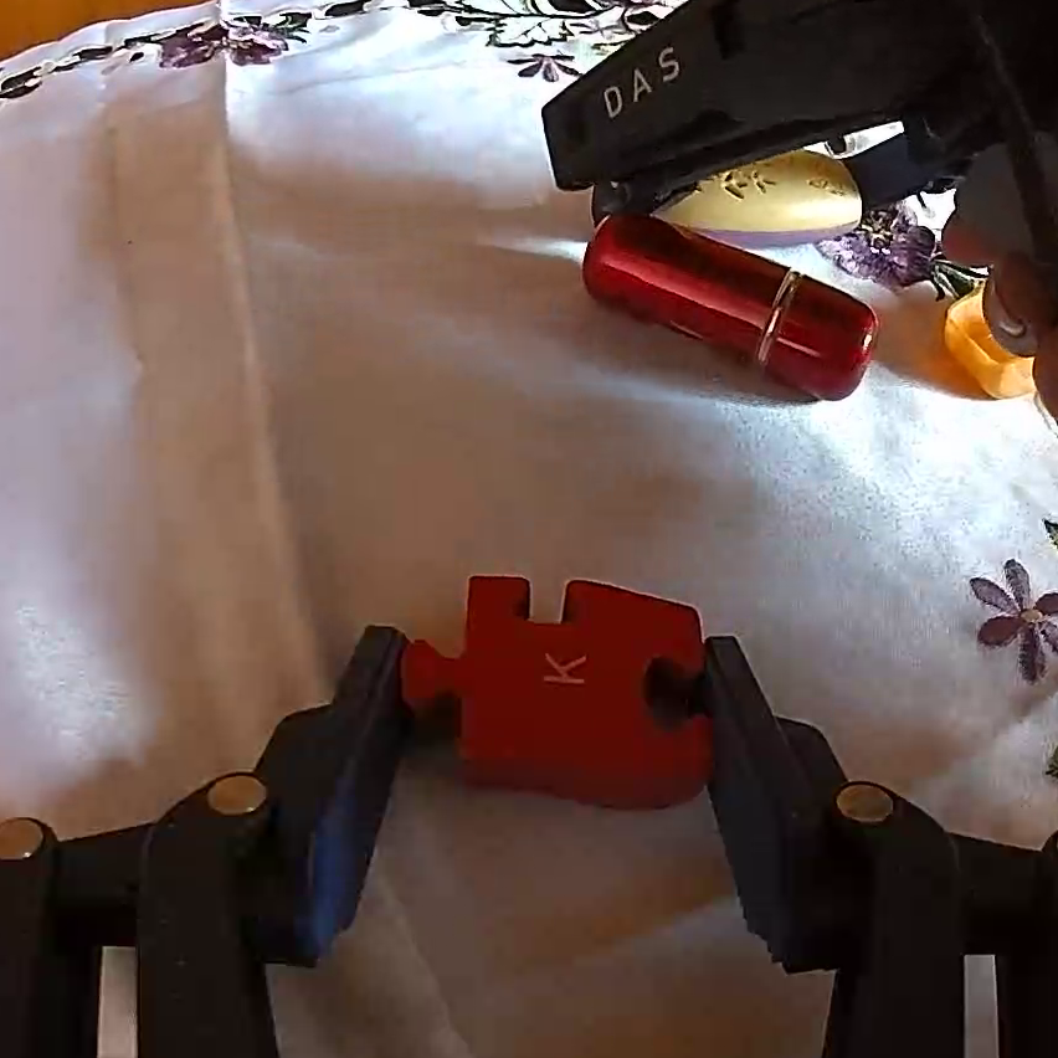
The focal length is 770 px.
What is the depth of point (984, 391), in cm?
18.9
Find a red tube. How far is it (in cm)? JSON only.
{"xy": [799, 328], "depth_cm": 17.1}
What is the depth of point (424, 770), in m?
0.111
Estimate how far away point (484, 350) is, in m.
0.176
